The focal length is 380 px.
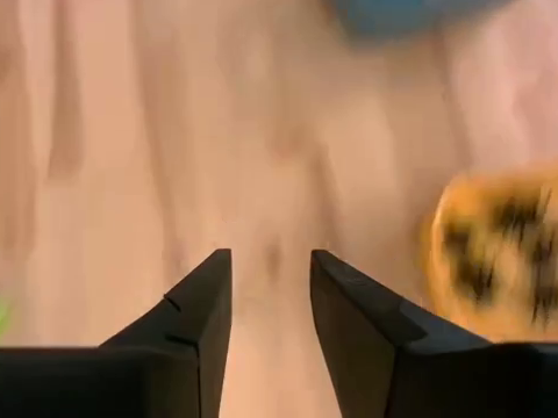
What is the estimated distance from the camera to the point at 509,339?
0.242 metres

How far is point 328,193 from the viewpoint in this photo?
0.869 feet

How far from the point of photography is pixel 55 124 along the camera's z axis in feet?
0.910

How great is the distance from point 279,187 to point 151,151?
0.323 feet

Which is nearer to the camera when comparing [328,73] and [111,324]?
[111,324]

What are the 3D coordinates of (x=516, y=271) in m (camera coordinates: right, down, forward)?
(0.147, 0.039, 0.249)

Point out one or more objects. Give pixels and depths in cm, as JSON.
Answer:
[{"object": "orange tray", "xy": [524, 250], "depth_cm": 25.0}]

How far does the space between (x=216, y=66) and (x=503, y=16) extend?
0.207 metres

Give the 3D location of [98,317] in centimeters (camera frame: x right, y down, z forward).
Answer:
(-12.8, 7.7, 25.6)

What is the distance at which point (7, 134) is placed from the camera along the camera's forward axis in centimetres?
27.7

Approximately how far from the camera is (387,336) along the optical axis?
6.6 cm

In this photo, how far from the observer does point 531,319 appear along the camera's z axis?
243 mm

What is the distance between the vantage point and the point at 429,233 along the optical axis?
0.233m

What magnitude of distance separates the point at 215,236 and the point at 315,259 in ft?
0.551

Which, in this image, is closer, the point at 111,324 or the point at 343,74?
the point at 111,324

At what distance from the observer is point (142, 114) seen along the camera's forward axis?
277mm

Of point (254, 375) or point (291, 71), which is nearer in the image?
point (254, 375)

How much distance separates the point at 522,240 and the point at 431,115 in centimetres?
9.9
